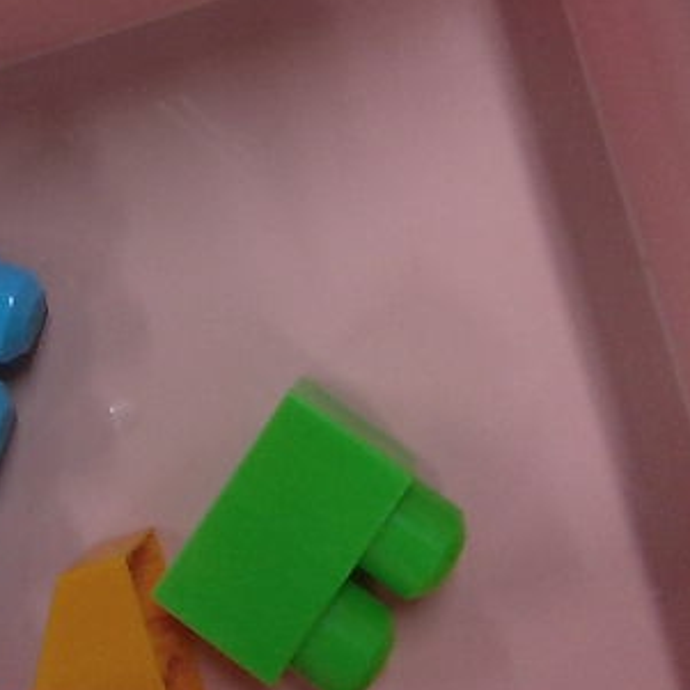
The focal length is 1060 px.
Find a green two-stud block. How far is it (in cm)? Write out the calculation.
Pixel: (319, 510)
Opposite edges: (240, 663), (394, 446)
Apparent size = sqrt((394 - 240)**2 + (663 - 446)**2) = 266 px
Actual size ~ 6.5 cm
Distance from the camera = focal length * actual size / apparent size = 1060 * 6.5 / 266 = 25.9 cm
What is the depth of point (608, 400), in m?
0.284
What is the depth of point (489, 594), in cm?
28.5
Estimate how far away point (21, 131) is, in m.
0.316
